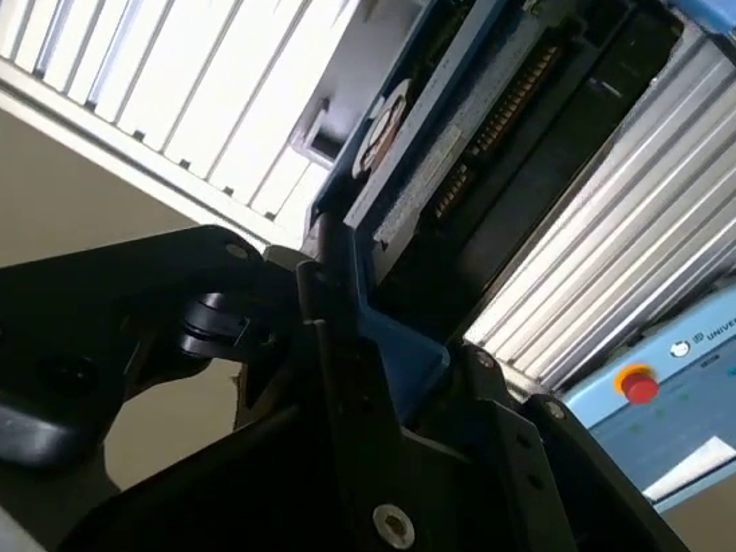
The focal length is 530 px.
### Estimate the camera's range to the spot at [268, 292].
In this image, the depth of the spot at [268, 292] is roughly 10.6 centimeters.

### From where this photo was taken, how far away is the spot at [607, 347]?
From the look of it, the spot at [607, 347] is 53.2 centimeters from the camera.

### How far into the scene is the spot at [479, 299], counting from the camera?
The spot at [479, 299] lies at roughly 12.6 centimeters from the camera.

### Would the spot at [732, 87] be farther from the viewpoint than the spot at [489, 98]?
Yes

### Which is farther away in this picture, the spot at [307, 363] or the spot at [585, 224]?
Of the spot at [307, 363] and the spot at [585, 224], the more distant from the viewpoint is the spot at [585, 224].

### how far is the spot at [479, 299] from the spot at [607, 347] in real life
The spot at [479, 299] lies at a distance from the spot at [607, 347] of about 46.4 centimeters.

